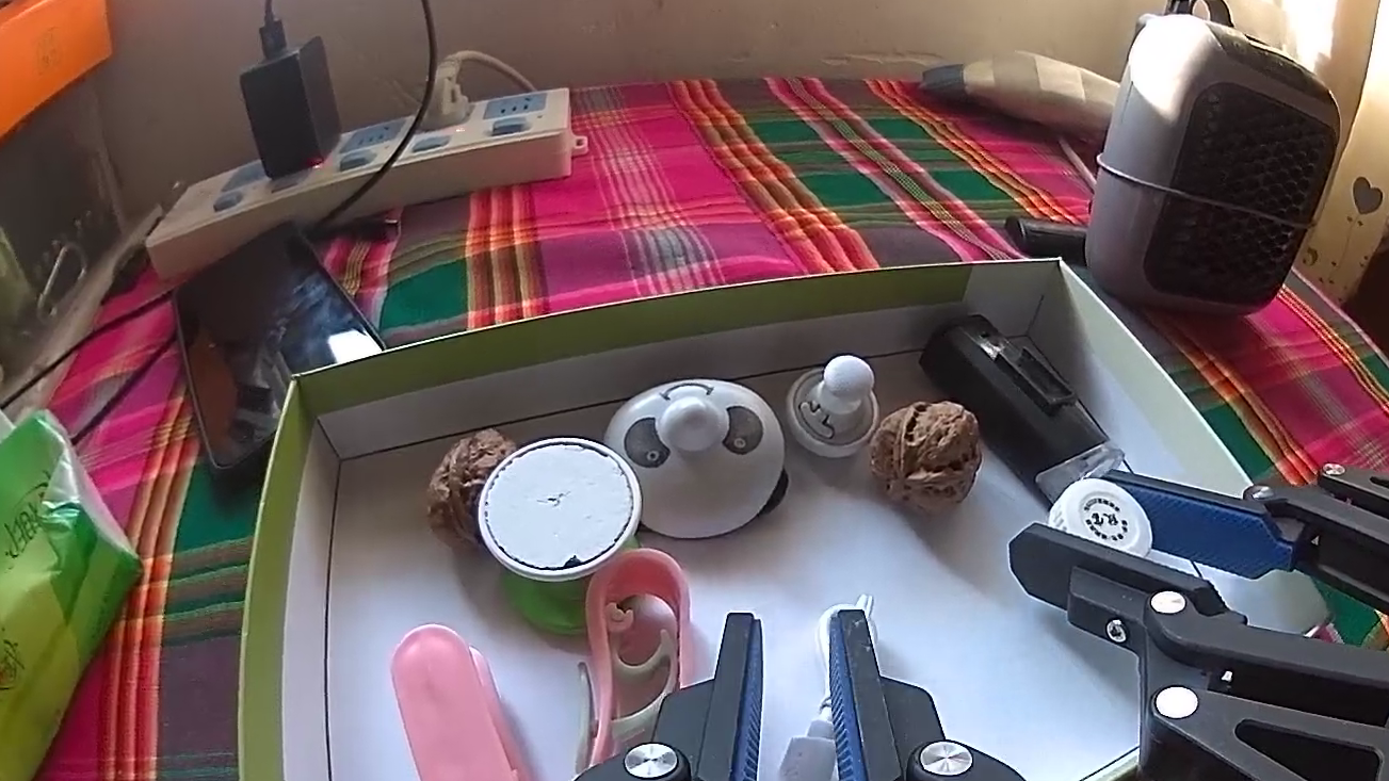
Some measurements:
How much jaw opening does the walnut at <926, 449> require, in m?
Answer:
Best guess: 0.028 metres.
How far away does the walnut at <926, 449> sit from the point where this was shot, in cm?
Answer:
It's roughly 15.6 centimetres from the lens.
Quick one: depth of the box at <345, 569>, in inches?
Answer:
Approximately 5.6 inches.
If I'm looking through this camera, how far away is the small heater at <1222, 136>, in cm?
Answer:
Maybe 19.0 centimetres.
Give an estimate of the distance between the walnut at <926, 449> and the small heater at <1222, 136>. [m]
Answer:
Somewhere around 0.184 metres.
